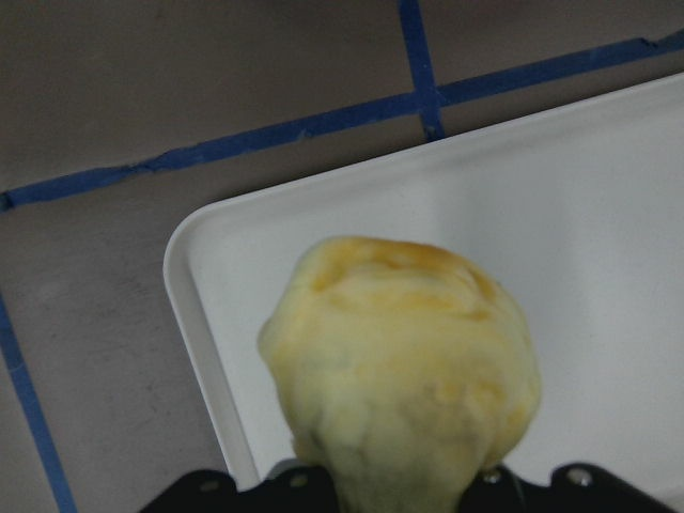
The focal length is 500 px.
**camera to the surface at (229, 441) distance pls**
Depth: 26.1 cm.

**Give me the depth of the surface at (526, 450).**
Estimated at 26.2 cm.

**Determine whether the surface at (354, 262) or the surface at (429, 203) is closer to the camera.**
The surface at (354, 262) is in front.

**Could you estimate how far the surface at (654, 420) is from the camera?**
The surface at (654, 420) sits about 26.0 cm away.

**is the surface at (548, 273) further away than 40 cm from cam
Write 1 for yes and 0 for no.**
0

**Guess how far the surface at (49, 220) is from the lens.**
Maybe 24.8 cm.

